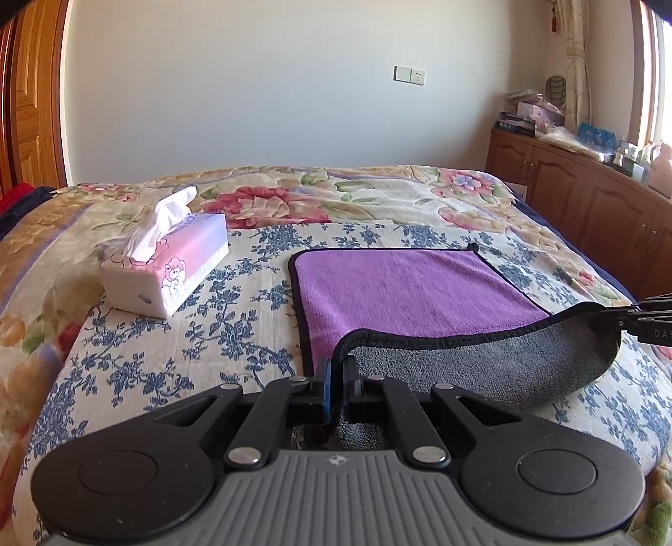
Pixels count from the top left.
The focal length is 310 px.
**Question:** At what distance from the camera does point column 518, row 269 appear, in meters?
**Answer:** Roughly 0.385 meters from the viewpoint.

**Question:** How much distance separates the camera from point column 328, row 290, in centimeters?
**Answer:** It's 30.2 centimeters away.

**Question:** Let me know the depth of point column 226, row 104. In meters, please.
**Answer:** The depth is 1.140 meters.

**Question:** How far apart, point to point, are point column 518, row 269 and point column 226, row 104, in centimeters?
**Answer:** It's about 132.6 centimeters.

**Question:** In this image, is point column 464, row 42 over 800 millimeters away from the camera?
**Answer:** yes

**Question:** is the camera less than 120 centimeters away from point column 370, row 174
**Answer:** yes

